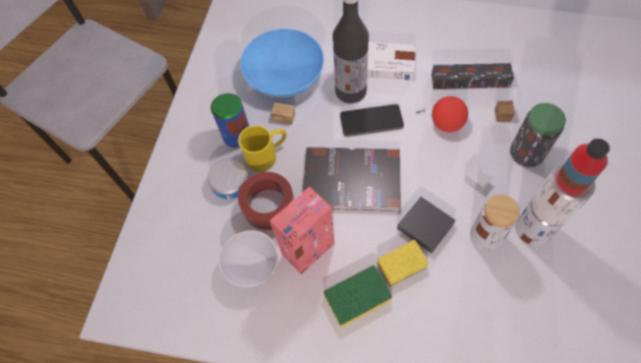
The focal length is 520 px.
Estimate the distance that separates the box at pixel column 391, row 61 and the point at column 339, row 207. [m] Round it.

0.39

Depth of the bottle at pixel column 583, row 166 from the viewer? [m] Round it.

0.78

please estimate depth for the box at pixel column 391, row 61
[m] Round it.

1.23

which of the point at column 339, row 207 and the can at pixel column 558, row 201 does the camera see from farther away

point at column 339, row 207

